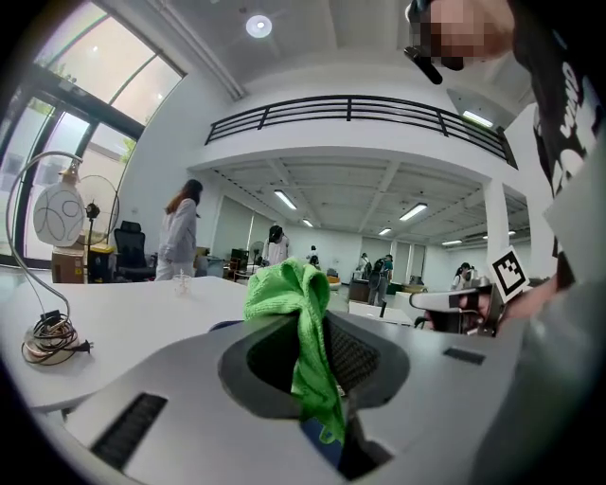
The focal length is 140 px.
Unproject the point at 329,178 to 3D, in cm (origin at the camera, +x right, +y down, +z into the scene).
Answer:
(48.5, -133.2, 279.4)

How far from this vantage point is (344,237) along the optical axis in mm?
4906

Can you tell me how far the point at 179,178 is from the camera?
2256 mm

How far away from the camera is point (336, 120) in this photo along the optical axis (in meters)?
1.763

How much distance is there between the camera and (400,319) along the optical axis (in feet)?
4.240

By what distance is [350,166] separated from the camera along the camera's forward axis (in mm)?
2259

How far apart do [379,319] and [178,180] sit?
4.105 m

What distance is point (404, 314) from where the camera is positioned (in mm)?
1459

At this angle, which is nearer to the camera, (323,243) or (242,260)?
(242,260)

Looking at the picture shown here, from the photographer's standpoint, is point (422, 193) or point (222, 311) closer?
point (222, 311)

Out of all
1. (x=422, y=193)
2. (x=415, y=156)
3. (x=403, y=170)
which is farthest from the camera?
(x=422, y=193)

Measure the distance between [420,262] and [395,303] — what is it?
6.969 feet

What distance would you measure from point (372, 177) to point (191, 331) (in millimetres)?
3058

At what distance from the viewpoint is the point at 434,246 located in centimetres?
444.1

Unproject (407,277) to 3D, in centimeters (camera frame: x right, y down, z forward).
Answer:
(375.5, 126.4, 455.3)

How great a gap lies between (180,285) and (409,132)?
2614mm

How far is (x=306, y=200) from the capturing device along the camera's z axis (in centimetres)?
421.6
